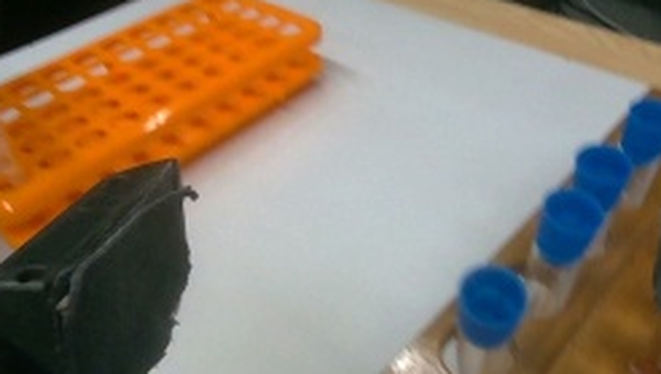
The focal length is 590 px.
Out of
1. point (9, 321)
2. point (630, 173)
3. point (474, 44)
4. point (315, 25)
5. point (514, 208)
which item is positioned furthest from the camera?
point (474, 44)

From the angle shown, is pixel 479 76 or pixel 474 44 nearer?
pixel 479 76

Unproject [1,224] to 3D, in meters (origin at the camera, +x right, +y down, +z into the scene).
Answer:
(-0.167, 0.019, 0.306)

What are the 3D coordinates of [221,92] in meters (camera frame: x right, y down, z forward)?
(-0.068, -0.060, 0.369)

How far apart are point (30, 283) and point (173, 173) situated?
0.033 meters

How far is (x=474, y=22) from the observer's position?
53.4 centimetres

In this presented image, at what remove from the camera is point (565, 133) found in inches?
14.66

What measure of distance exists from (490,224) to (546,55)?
0.626ft

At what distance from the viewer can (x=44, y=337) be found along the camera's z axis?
0.064m

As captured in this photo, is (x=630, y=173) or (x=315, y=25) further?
(x=315, y=25)

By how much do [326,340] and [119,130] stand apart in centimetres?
17.0

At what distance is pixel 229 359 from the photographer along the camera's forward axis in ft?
0.914

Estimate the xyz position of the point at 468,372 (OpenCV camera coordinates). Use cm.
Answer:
(3.8, 5.1, 16.1)

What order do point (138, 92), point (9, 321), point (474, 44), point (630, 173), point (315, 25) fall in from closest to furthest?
1. point (9, 321)
2. point (630, 173)
3. point (138, 92)
4. point (315, 25)
5. point (474, 44)

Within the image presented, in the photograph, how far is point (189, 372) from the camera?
0.276 m

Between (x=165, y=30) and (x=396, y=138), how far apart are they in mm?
190

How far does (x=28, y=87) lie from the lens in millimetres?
395

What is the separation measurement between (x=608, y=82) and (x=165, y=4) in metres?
0.417

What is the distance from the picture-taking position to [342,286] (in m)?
0.303

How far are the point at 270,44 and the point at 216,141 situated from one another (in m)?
0.078

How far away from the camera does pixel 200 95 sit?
14.27 inches

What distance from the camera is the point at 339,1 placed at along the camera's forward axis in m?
0.547

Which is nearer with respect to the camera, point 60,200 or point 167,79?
point 60,200
